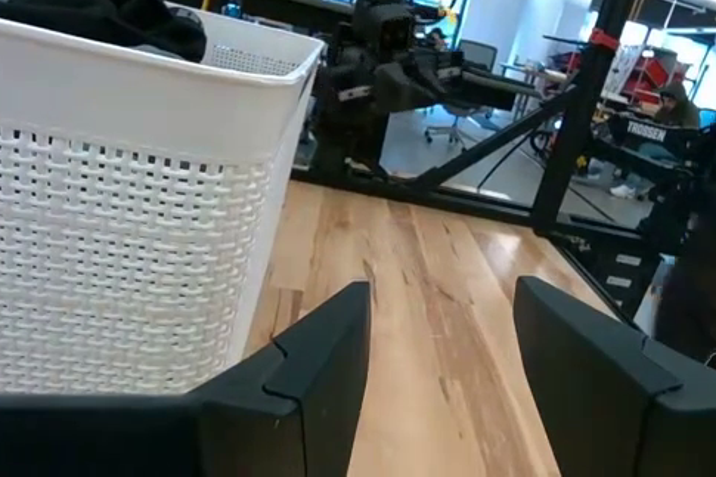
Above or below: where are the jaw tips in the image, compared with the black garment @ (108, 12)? below
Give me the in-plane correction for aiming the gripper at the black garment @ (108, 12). 6.8 inches to the left / 2.8 inches up
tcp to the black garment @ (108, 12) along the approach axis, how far 7.2 inches
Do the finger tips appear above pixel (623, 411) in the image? yes
